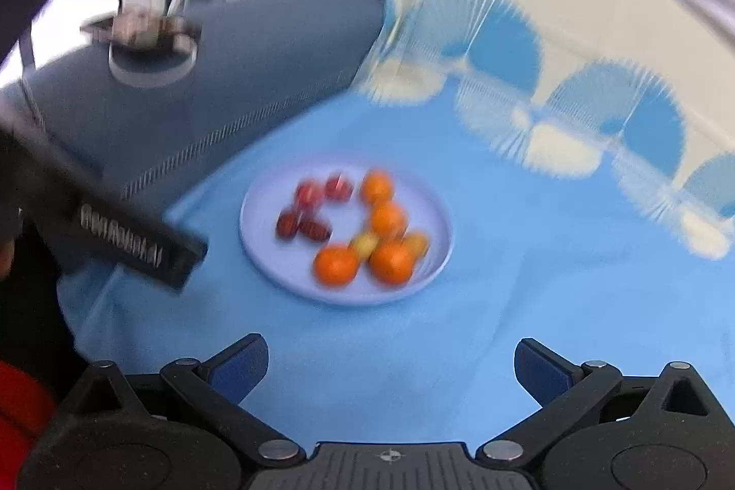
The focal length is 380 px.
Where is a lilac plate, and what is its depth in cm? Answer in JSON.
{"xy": [285, 263], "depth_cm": 32.8}
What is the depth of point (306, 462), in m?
0.054
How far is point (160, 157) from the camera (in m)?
0.307
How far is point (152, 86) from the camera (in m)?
0.271
